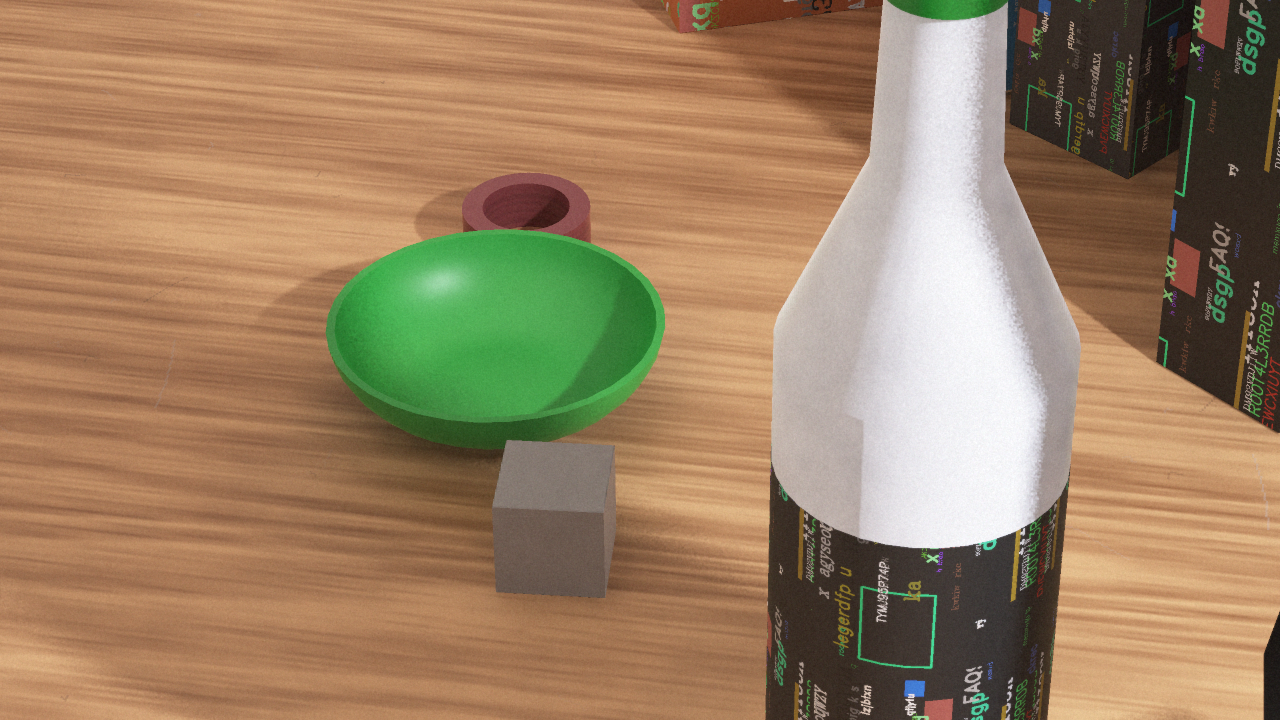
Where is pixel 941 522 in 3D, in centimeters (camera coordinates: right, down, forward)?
(7.3, 3.9, 74.3)

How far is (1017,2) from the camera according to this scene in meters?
1.191

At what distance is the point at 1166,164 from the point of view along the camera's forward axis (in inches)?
46.30

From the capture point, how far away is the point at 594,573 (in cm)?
96.1

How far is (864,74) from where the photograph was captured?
1.234 metres

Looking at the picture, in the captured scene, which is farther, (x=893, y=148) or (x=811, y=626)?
(x=811, y=626)

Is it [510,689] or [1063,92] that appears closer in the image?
[510,689]

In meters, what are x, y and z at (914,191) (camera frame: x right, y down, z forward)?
(0.064, -0.039, 0.716)

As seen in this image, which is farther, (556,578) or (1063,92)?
(1063,92)

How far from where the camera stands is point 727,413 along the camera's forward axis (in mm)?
1047

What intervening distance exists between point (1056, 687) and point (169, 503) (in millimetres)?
297

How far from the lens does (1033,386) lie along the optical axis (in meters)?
0.733

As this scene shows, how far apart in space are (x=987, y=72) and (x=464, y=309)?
41.0 cm

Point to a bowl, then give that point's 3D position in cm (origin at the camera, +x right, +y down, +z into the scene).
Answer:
(495,336), at (-5.1, -0.8, 107.8)

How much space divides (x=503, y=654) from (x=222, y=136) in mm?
333

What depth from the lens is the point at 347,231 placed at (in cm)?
114.2

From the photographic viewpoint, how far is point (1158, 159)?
3.858 feet

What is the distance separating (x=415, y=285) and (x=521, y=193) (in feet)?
0.247
